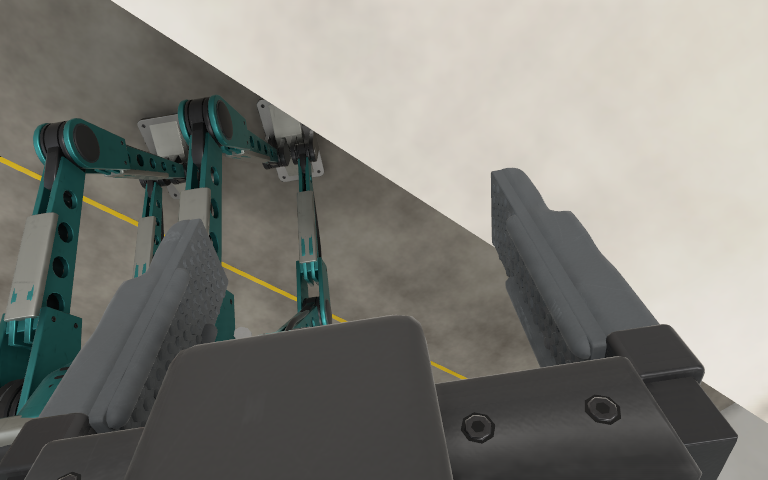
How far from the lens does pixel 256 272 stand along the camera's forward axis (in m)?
1.341

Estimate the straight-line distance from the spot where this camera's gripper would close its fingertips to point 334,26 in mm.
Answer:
165

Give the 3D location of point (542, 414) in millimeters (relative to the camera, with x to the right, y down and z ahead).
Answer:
(23, 25, 66)

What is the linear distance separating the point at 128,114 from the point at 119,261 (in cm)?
44.2

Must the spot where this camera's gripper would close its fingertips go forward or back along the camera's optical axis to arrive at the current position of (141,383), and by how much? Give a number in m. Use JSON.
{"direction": "back", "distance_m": 0.058}

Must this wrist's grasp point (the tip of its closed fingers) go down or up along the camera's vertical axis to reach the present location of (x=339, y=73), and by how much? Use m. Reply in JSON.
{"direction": "up", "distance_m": 0.099}

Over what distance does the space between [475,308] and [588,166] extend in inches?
46.84

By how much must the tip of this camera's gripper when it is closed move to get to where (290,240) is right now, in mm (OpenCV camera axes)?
(-250, 5, 1128)

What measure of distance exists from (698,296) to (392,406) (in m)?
0.467

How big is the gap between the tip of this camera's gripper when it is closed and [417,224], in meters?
1.132

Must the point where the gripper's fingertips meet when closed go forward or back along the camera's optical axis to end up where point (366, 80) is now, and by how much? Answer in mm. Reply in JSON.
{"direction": "forward", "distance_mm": 130}

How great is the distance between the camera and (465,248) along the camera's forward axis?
4.406ft

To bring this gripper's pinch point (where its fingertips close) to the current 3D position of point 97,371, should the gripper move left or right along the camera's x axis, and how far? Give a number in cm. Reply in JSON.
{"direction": "left", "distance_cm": 5.1}

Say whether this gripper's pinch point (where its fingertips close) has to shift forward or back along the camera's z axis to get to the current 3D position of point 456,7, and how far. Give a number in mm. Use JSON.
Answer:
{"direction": "forward", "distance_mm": 110}

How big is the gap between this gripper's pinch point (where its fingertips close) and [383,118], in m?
0.164

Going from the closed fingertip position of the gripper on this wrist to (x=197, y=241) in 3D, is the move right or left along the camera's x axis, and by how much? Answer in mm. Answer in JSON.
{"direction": "left", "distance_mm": 48}

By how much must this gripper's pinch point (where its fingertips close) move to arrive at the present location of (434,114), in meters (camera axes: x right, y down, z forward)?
(0.044, -0.079, 0.146)

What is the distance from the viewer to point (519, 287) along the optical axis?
0.135 m

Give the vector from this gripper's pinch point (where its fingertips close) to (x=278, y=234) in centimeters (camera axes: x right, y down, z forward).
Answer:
(-28.0, -1.1, 111.4)

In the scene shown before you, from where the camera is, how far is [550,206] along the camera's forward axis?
1.150ft
